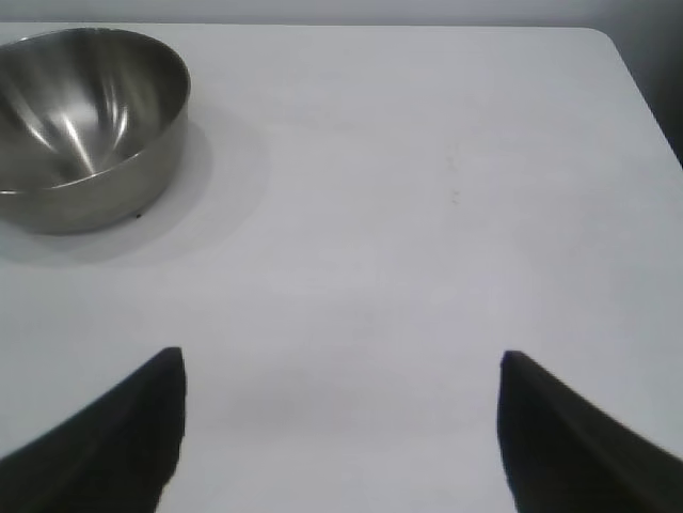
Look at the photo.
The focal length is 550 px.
[request] Let me know the depth of the surface at (106, 154). Use centimeters.
[reply] 50.5 centimetres
[request] Has the surface at (472, 388) got more than 60 centimetres of space between it and the camera? (Y/N)
[reply] N
[request] How far is the surface at (264, 476) away from the surface at (106, 154) (centimeters)?
[reply] 33.4 centimetres
[request] The surface at (530, 472) — depth (centimeters)?
[reply] 10.4 centimetres
[request] I want the one farther from the camera, the surface at (319, 284) or the surface at (264, 476).
[reply] The surface at (319, 284)
[request] Depth of the surface at (440, 208) from the viewer (centimeters)?
[reply] 46.1 centimetres
[request] depth from camera for the surface at (324, 296)
Use centimeters.
[reply] 40.2 centimetres
[request] I'd like to know the distance between the surface at (440, 208) and the surface at (324, 296). Use centimeters.
[reply] 13.1 centimetres
